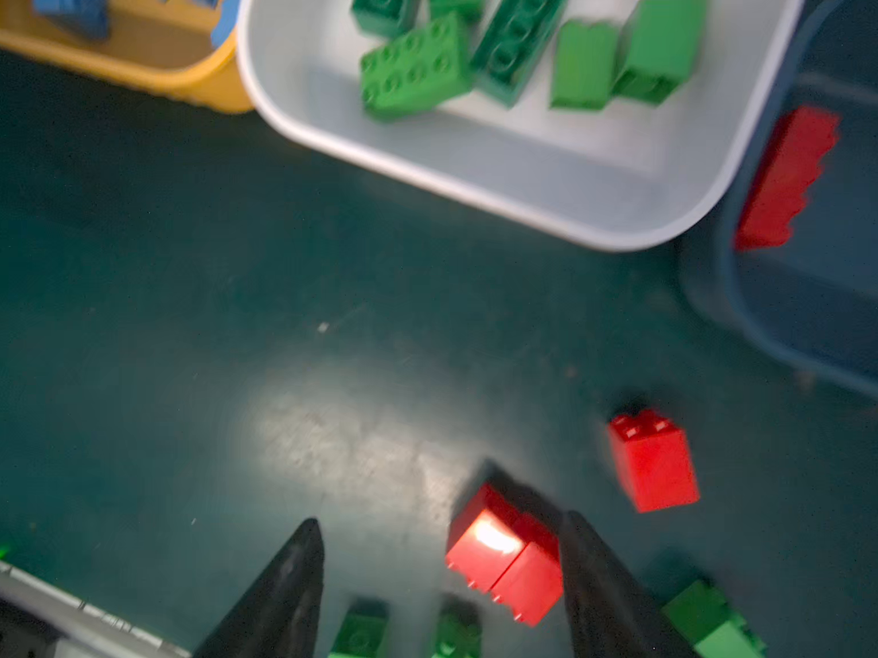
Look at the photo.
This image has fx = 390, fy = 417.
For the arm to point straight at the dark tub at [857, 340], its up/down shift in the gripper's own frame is 0.025 m down.
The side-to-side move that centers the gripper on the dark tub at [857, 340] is 0.247 m right.
